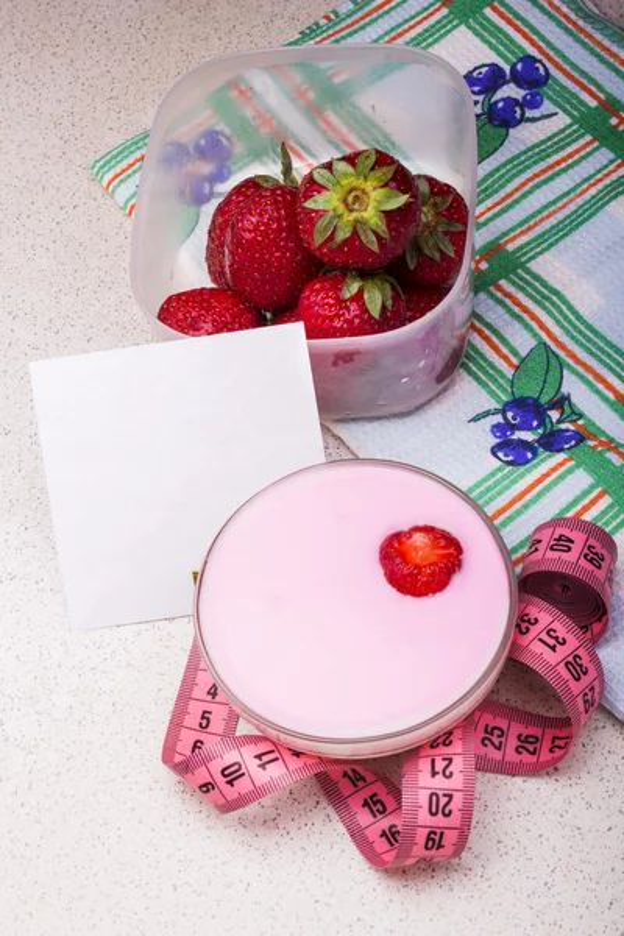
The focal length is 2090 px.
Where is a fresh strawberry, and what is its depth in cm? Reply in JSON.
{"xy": [269, 250], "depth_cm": 61.3}
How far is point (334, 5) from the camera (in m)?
0.737
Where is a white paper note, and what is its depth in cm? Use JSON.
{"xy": [166, 459], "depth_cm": 61.6}
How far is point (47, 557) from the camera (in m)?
0.620
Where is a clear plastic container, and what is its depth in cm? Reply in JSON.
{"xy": [319, 133], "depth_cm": 69.2}
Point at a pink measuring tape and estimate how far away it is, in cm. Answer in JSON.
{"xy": [443, 758], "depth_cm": 55.5}
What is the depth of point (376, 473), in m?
0.586
